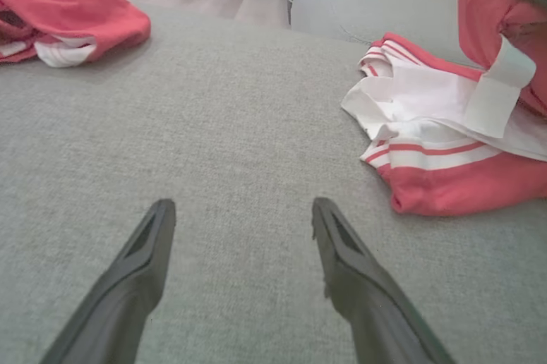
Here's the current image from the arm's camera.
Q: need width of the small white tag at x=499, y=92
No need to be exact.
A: Somewhere near 2 cm.
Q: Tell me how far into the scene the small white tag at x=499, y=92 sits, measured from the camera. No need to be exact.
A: Somewhere near 19 cm.
